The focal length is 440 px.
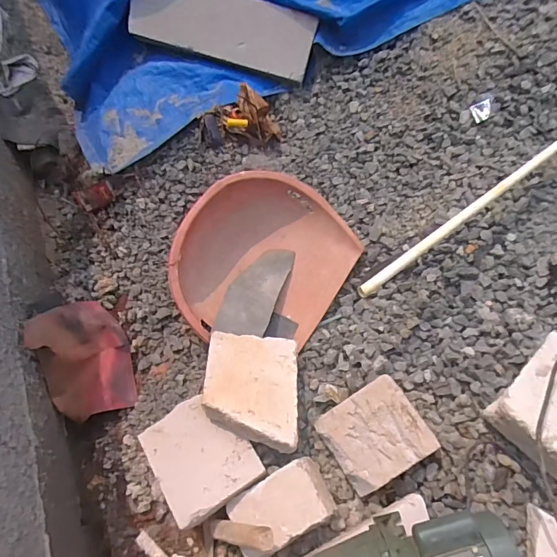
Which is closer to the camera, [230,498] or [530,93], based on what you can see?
[230,498]

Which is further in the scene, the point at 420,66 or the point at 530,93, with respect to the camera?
the point at 420,66

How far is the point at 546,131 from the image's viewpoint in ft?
3.440

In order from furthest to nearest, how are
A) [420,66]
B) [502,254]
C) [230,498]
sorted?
[420,66] > [502,254] > [230,498]

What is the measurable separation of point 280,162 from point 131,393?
0.728 metres

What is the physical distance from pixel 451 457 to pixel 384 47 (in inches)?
41.62

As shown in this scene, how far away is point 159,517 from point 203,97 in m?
1.112

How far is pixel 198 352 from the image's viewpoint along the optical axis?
1082 mm

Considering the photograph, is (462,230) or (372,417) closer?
(372,417)

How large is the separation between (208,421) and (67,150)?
41.14 inches

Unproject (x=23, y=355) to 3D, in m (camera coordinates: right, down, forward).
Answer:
(-0.594, 0.180, 1.036)

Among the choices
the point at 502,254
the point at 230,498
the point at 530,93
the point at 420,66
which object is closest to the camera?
the point at 230,498

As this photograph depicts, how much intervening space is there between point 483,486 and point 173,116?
3.967 ft

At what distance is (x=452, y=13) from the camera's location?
115.5cm

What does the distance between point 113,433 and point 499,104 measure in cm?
119.5

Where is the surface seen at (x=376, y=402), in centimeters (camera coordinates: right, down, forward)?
(19.5, 24.7, 88.6)

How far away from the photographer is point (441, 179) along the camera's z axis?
1.066m

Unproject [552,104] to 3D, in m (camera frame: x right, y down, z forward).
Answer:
(0.648, -0.411, 1.052)

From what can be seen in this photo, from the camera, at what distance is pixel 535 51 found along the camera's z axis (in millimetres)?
1054

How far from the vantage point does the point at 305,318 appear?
1.069 meters

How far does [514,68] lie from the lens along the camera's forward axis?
1.055 meters

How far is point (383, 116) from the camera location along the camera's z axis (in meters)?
1.190

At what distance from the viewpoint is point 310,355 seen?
1.038 m
